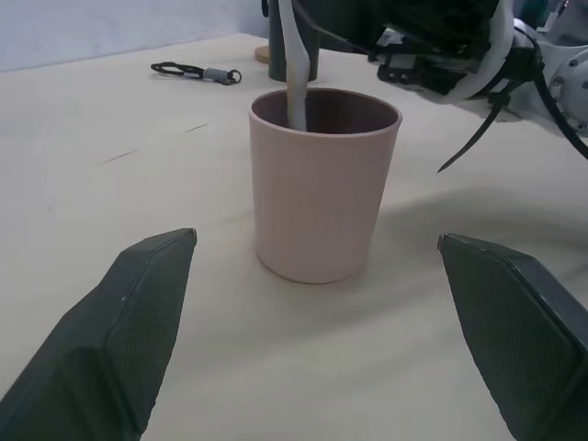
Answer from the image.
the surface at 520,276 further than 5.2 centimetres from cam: Yes.
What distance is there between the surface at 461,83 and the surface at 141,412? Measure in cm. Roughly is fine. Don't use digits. Twenty-one centimetres.
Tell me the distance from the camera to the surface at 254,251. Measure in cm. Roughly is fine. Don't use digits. Twenty-four centimetres.
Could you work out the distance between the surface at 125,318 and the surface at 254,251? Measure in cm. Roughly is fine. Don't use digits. Eighteen centimetres.
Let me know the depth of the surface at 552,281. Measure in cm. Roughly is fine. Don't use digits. Seven centimetres.
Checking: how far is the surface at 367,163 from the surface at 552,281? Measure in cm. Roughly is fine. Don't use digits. Twelve centimetres.
